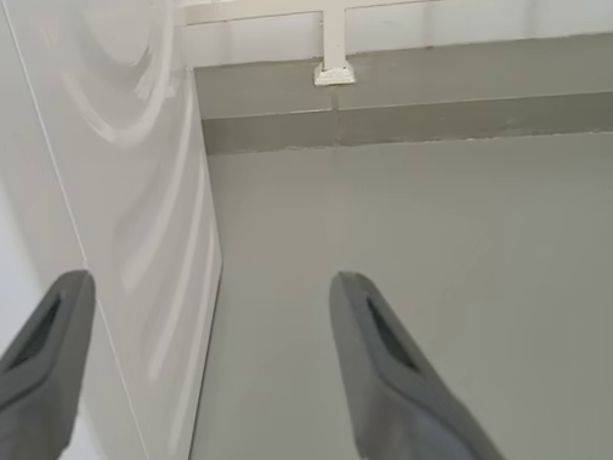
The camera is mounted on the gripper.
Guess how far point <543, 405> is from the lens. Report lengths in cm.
It's roughly 63.3 cm from the lens.

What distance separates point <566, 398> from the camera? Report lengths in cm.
It's about 64.0 cm away.

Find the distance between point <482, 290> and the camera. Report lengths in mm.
763 mm, roughly.

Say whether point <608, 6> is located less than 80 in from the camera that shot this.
Yep.

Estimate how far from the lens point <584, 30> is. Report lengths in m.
Maybe 1.197 m.

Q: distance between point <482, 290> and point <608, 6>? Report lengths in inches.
Around 28.3 in.

